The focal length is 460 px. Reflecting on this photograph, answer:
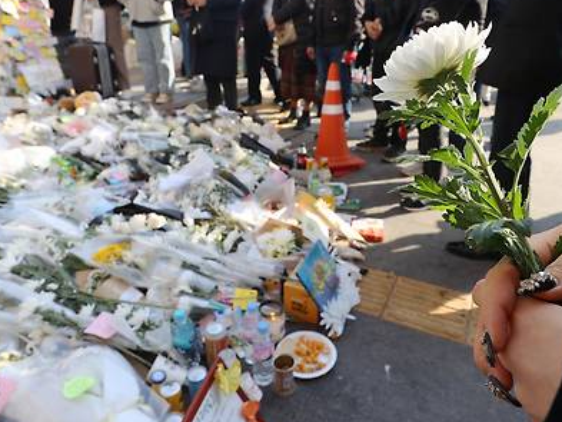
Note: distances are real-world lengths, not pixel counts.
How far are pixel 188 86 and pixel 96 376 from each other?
21.2 feet

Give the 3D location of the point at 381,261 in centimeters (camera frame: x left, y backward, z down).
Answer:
(-68, -308, 33)

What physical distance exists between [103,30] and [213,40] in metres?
1.63

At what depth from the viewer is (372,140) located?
4.94m

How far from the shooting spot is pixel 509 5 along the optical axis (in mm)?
2516

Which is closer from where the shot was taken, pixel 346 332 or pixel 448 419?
pixel 448 419

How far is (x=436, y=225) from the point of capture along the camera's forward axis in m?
3.46

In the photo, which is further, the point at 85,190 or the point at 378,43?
the point at 378,43

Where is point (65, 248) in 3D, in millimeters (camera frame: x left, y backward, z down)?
(1164, -2619, 193)

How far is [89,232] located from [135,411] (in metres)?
1.29

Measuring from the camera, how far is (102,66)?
5.73 meters

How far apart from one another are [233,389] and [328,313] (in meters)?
0.74

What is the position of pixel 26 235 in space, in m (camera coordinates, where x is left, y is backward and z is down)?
(1.40, -2.69, 0.12)

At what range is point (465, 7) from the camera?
324cm

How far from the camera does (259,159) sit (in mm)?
3884

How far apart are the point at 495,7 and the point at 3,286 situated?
402 centimetres

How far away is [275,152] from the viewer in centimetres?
420

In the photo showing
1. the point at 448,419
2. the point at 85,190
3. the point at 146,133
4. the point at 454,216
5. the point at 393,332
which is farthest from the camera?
the point at 146,133

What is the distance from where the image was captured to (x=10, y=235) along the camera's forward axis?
2693mm

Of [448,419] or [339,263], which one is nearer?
[448,419]

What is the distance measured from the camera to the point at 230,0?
5.14 meters

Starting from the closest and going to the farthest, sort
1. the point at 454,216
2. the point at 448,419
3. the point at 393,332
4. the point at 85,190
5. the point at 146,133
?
the point at 454,216
the point at 448,419
the point at 393,332
the point at 85,190
the point at 146,133

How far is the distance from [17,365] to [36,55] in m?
4.71
